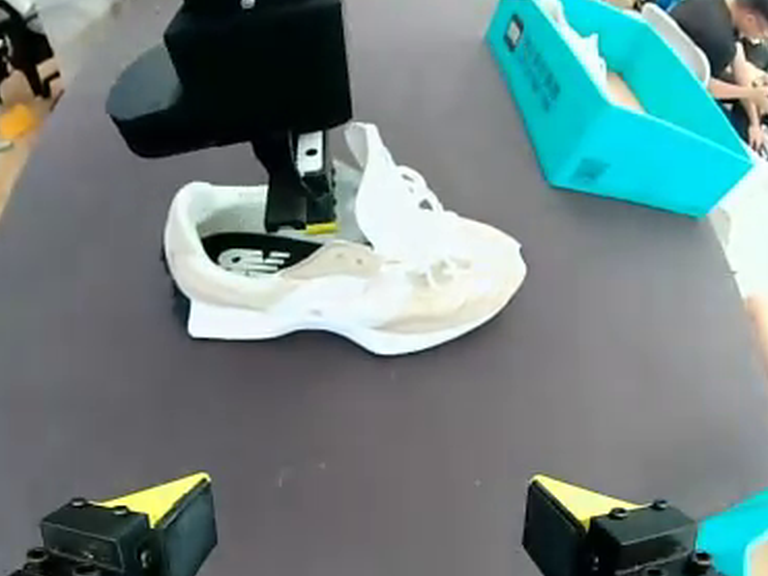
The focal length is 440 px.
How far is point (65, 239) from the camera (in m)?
0.353
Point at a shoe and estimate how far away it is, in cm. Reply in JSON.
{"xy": [421, 276], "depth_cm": 30.5}
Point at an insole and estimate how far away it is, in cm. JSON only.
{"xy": [239, 251], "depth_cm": 32.6}
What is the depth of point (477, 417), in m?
0.346
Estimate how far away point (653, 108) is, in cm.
57.7
